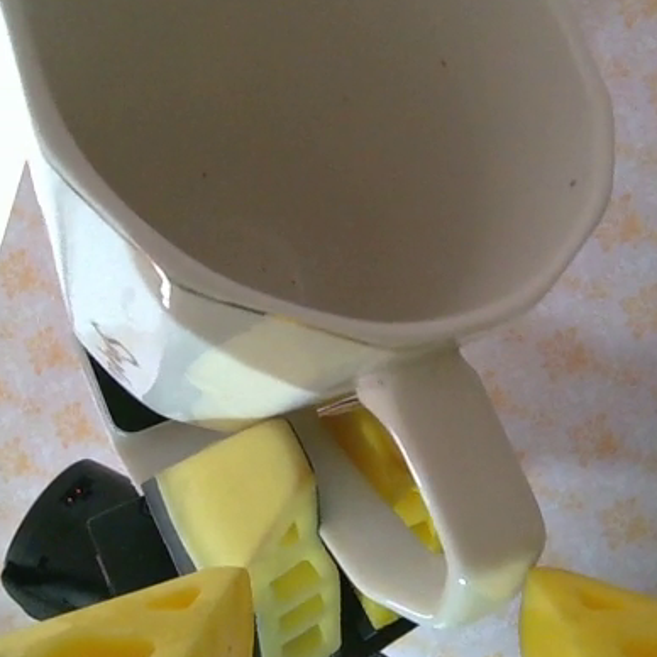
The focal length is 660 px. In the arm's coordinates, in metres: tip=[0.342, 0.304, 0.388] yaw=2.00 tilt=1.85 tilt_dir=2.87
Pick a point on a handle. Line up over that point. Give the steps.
Handle: pixel (430, 400)
Spot straight below the gripper: (438, 620)
Offset right in the picture ~ 0.026 m
Offset up in the picture ~ -0.014 m (measured parallel to the ground, though from here the point appears above the landing spot)
Picture right, in the arm's axes = (cos(yaw), sin(yaw)) = (cos(2.00), sin(2.00)) = (-0.416, 0.909)
Picture up, in the arm's axes = (-sin(yaw), cos(yaw)) = (-0.909, -0.416)
Move = offset right * picture right + offset up * picture up = 0.026 * (-0.416, 0.909) + (-0.014) * (-0.909, -0.416) = (0.002, 0.029) m
Goal = tip + move = (0.342, 0.304) + (0.002, 0.029) = (0.344, 0.333) m
Length of the move = sqrt(0.002**2 + 0.029**2) = 0.029 m
Already lined up (within 0.02 m)? 0.029 >= 0.02, so no
